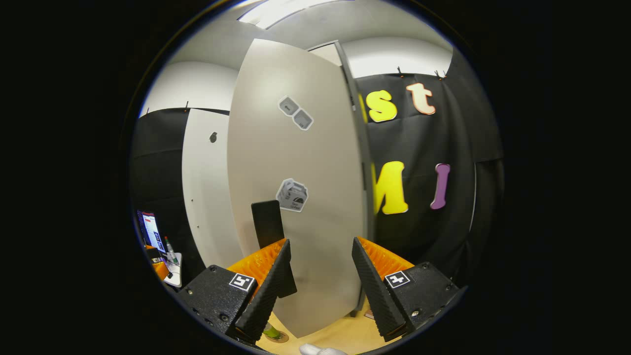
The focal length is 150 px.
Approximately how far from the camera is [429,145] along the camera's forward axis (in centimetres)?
59.5

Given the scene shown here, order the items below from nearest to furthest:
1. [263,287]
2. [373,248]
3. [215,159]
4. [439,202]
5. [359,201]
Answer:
[263,287] → [373,248] → [359,201] → [215,159] → [439,202]

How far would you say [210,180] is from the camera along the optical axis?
1.392ft

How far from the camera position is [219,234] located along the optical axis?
1.412 feet

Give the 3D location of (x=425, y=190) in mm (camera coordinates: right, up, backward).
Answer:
(604, -4, -646)

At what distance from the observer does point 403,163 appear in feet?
2.255

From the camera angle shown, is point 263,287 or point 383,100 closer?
point 263,287

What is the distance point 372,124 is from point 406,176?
387 mm

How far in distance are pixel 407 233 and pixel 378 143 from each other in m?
0.616

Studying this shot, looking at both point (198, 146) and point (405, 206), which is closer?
point (198, 146)

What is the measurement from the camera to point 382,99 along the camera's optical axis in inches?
26.09

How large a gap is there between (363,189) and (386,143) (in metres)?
0.587

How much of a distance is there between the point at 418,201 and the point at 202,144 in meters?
1.053

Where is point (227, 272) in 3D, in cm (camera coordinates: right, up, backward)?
(-5.7, -6.1, -6.6)

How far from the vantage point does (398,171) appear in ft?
2.325

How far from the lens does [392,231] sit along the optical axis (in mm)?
756

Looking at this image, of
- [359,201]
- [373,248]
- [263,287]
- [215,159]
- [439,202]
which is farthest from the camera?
[439,202]

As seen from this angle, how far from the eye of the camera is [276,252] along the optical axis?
0.390 feet

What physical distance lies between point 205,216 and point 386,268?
1.757 ft

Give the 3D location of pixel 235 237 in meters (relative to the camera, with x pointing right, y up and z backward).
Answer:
(-0.309, -0.212, -0.484)

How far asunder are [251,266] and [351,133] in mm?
292

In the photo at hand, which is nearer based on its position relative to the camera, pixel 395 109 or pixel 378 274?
pixel 378 274

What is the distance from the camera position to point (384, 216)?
77.3 centimetres
